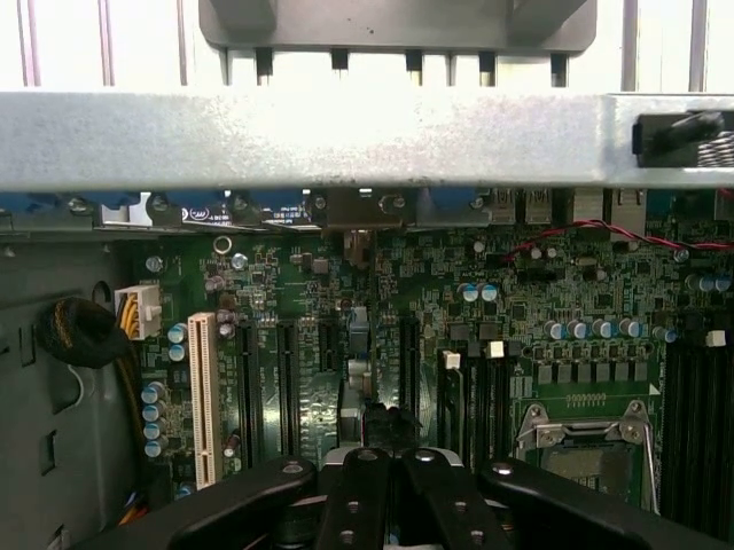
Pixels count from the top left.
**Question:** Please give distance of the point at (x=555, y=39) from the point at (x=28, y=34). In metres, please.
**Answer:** about 0.28 metres

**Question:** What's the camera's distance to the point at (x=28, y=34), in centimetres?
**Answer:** about 23 centimetres

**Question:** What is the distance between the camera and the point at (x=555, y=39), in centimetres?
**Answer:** about 24 centimetres

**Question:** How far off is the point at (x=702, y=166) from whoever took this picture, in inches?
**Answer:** about 3 inches

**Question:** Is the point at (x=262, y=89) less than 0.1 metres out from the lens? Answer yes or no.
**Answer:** yes

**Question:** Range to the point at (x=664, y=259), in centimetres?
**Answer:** about 24 centimetres

